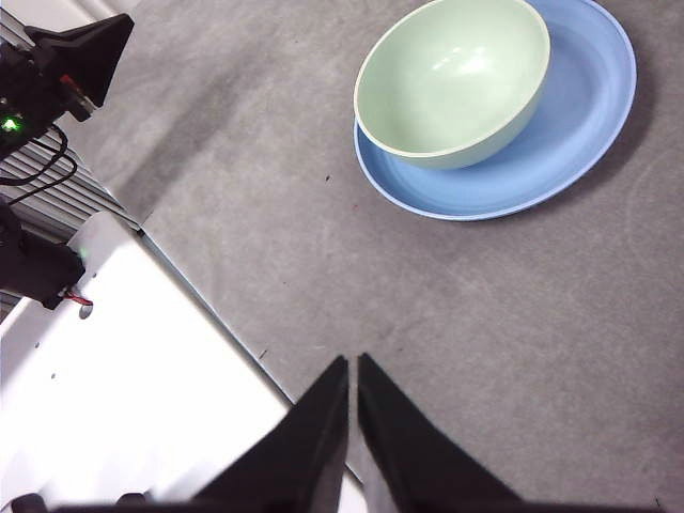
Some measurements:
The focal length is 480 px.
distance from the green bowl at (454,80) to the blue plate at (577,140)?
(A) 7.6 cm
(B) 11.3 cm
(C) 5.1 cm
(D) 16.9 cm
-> (B) 11.3 cm
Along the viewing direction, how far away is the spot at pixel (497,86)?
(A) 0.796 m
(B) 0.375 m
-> (B) 0.375 m
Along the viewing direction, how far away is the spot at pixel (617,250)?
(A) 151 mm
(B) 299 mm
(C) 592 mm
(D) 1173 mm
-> (B) 299 mm
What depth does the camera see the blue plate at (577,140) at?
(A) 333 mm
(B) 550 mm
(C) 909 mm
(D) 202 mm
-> (A) 333 mm
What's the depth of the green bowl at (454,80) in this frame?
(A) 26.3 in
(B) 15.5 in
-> (B) 15.5 in
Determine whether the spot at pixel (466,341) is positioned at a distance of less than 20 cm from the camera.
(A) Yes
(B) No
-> (B) No
